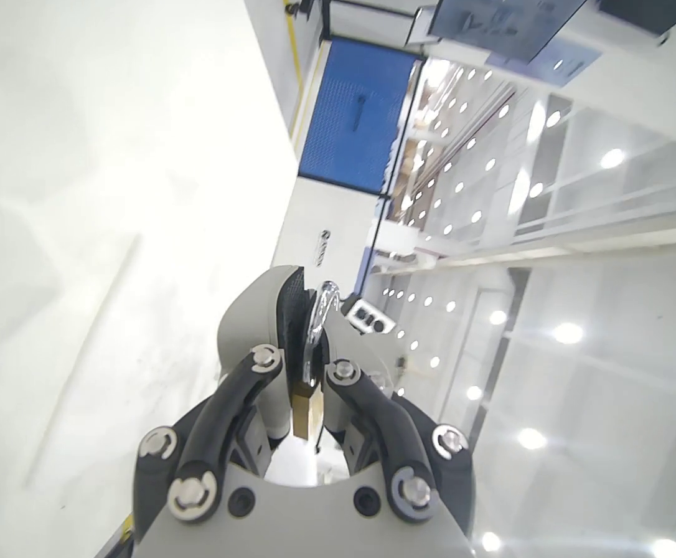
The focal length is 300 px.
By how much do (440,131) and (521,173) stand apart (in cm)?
182.9

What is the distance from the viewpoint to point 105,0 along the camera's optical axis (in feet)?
0.443

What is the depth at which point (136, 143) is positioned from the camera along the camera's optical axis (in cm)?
19.0

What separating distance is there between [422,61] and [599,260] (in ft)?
9.818

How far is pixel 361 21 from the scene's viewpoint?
2938 millimetres

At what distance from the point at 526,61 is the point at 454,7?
704 millimetres

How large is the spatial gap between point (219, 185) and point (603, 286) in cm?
440.5

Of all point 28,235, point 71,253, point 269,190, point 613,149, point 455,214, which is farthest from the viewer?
point 455,214

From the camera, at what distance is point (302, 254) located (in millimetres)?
3280

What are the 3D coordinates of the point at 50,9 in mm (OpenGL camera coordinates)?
(-124, 118, -110)

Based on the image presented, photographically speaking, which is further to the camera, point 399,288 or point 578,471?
point 399,288

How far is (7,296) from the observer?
0.127m

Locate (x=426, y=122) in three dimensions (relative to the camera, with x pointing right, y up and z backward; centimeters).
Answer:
(160.0, 284.9, -565.3)

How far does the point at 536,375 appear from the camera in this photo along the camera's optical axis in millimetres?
3926

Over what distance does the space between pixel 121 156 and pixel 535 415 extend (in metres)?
4.829

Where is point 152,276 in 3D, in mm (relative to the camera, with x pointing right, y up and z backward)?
(-165, 2, -251)

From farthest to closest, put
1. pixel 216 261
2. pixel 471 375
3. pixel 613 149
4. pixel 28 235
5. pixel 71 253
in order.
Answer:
pixel 471 375, pixel 613 149, pixel 216 261, pixel 71 253, pixel 28 235

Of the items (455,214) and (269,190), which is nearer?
(269,190)

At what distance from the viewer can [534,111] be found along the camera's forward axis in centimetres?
432.8

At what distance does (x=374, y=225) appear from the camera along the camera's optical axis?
11.077 feet

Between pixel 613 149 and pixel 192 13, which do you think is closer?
pixel 192 13

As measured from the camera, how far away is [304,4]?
2.083 m

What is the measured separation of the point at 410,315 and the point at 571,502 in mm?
3828
